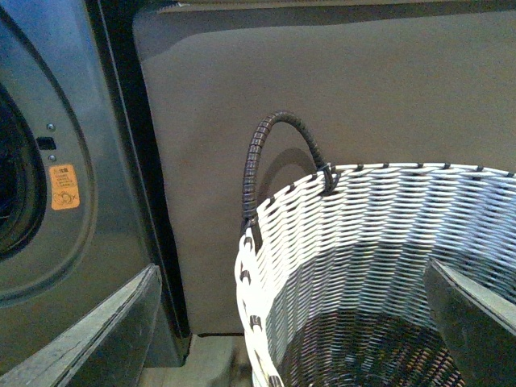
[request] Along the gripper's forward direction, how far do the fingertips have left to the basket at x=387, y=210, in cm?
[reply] 28.3
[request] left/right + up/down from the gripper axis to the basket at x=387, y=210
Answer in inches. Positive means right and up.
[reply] [+6.4, -6.2]
